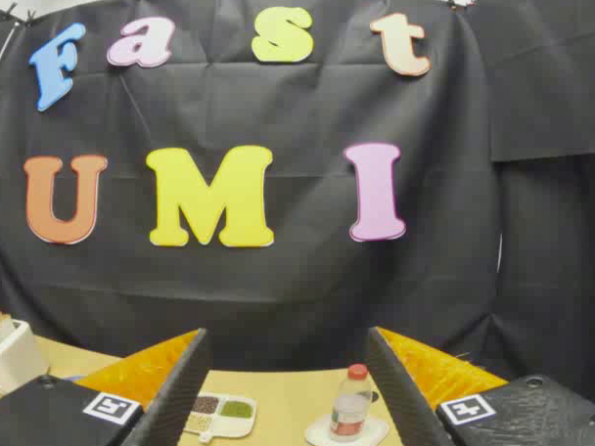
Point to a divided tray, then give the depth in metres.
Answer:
(219, 414), 0.495 metres

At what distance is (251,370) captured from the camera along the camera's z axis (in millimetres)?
818

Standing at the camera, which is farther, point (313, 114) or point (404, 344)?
point (313, 114)

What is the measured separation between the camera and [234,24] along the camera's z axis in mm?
807

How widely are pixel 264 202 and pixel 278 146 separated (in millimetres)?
185

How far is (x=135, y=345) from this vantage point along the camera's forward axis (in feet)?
2.52

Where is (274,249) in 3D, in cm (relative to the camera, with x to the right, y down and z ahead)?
(-6.0, 8.2, 82.9)

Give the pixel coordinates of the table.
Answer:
[292, 431]

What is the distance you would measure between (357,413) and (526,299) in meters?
0.68

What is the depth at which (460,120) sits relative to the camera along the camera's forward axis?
34.01 inches

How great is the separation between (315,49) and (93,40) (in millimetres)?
812

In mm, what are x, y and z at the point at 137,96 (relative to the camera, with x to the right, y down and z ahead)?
(-488, -425, 788)

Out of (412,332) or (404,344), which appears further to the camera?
(412,332)

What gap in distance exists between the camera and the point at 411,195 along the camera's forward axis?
87.5 centimetres

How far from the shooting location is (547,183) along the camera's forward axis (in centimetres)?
67.6

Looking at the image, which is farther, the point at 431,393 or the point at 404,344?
the point at 404,344

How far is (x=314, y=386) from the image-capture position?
63.5 cm

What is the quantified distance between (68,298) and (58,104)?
72.7 centimetres

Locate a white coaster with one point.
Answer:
(347,437)

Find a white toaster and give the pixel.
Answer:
[4, 355]

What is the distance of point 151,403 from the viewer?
0.07m
